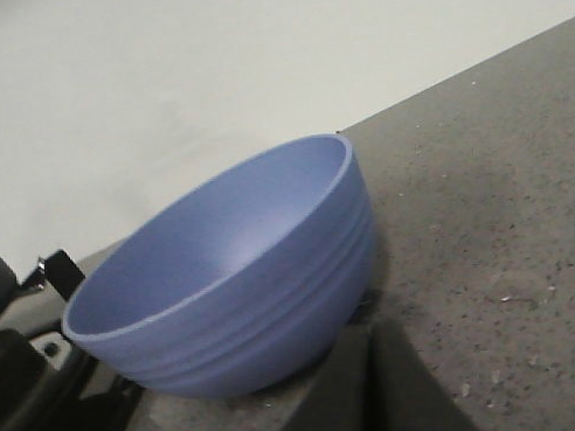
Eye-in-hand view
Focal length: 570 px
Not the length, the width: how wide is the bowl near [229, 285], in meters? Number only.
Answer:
0.120
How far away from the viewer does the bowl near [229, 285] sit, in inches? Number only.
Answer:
7.8
